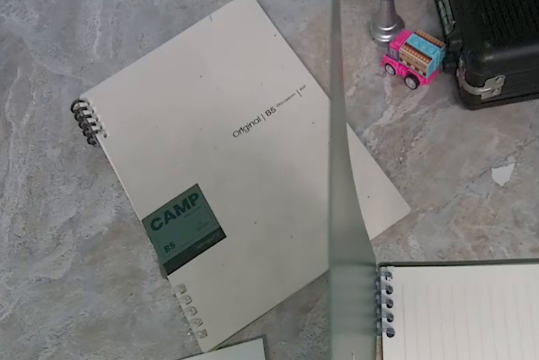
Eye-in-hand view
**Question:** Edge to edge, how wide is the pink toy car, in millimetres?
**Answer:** 47 mm.

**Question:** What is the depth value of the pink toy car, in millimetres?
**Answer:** 362 mm.

